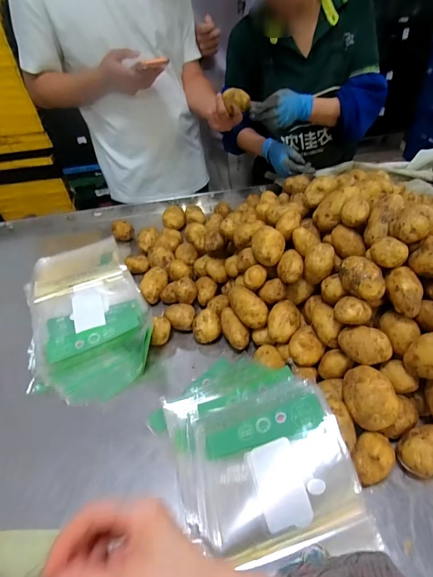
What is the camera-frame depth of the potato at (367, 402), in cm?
50.2
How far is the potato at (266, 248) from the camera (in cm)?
65.5
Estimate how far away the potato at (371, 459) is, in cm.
49.0
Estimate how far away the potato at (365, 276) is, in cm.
55.2
